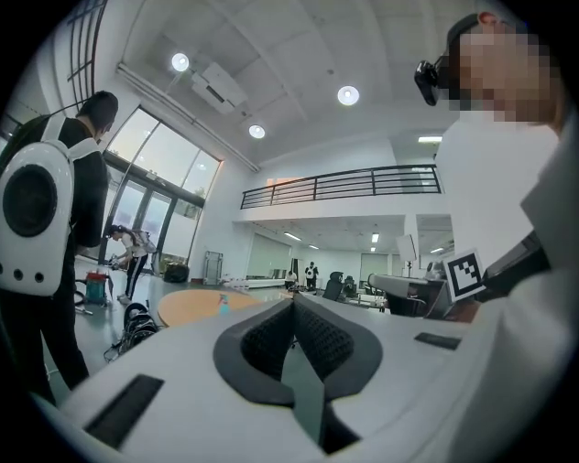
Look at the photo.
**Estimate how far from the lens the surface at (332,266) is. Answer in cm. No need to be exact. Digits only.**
704

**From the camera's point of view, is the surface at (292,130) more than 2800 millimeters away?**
yep

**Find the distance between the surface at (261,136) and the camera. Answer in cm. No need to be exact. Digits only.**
376

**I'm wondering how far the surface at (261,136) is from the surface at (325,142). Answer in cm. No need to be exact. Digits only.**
198

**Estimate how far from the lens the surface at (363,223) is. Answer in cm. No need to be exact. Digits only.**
349

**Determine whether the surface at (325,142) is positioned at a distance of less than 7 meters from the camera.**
yep

